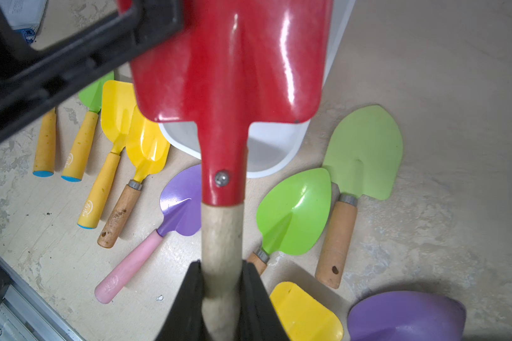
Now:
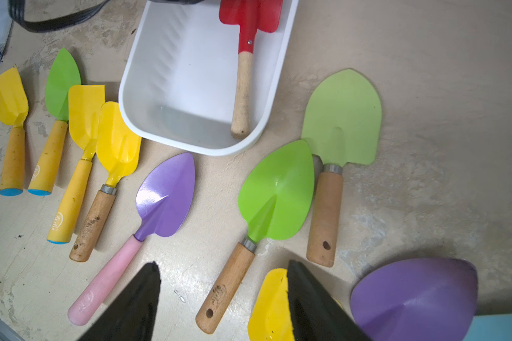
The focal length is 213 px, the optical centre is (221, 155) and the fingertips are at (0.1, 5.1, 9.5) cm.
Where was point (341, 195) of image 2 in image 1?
[353, 224]
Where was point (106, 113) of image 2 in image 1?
[138, 113]
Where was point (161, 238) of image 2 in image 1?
[180, 236]
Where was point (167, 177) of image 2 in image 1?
[191, 181]
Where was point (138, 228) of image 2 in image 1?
[160, 224]
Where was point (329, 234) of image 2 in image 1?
[338, 260]
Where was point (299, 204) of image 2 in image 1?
[313, 225]
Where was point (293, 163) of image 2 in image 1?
[313, 189]
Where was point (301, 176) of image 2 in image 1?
[318, 201]
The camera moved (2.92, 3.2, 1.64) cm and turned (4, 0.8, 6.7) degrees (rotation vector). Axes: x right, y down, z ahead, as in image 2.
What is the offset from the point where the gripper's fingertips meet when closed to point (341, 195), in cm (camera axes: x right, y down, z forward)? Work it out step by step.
Match in image 1: (353, 224)
Lens distortion: small, but non-square pixels can throw off triangulation
Estimated depth ≈ 20.6 cm
Right of the camera ≈ 11.7 cm
Down from the camera ≈ 3.6 cm
Offset = (right, down, depth) − fingertips = (11.7, 3.6, 20.6) − (0.1, 5.1, 9.5) = (11.6, -1.5, 11.1) cm
Between the fingers? no
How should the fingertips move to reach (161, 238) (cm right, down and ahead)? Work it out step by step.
Match in image 1: (180, 236)
Lens distortion: small
Corrected for the turn = (180, 236) rotated by (-4, -0.8, -6.7) degrees = (187, 258)
Parallax in x = 187 − 161 = 26 px
Pixels from centre = 187 − 221 = -34 px
Depth = (focal length × move right − pixels from centre × move ahead) ÷ parallax = (213 × 2.92 − (-34) × 1.64) ÷ 26 = (621.96 − (-55.76)) ÷ 26 = 677.72 ÷ 26 = 26.1 cm
Right of the camera ≈ -7.4 cm
Down from the camera ≈ 9.5 cm
Offset = (right, down, depth) − fingertips = (-7.4, 9.5, 26.1) − (0.1, 5.1, 9.5) = (-7.5, 4.4, 16.6) cm
Between the fingers? no
